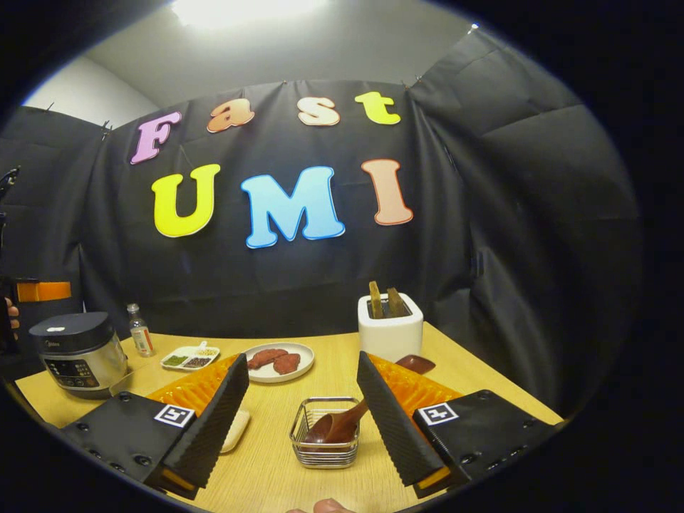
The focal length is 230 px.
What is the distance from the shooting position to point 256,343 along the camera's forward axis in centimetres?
64.7

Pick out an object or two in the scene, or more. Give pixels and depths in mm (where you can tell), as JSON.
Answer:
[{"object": "wooden spoon", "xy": [343, 425]}, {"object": "bench", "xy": [469, 386], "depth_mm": 324}, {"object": "toaster", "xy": [389, 333], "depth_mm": 381}, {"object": "rice cooker", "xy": [80, 353]}]

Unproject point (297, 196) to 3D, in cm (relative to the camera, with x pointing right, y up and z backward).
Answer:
(-15.3, 24.5, -77.5)

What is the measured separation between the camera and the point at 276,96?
2.588ft

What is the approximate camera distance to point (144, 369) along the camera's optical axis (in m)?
0.373

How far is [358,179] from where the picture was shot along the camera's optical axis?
2.701 feet

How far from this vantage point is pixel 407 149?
2.877 ft

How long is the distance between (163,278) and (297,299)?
533 mm

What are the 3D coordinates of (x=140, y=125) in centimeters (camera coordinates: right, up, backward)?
(-98.1, 80.5, -61.5)

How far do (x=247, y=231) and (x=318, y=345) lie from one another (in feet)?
1.621

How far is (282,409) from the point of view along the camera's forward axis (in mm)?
322

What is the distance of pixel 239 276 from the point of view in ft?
2.394

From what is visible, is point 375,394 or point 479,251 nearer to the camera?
point 375,394

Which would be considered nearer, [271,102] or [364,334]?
[364,334]

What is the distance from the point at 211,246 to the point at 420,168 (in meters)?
0.906

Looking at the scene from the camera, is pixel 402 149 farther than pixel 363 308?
Yes

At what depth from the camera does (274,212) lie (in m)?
0.757

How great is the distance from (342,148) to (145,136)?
3.116ft
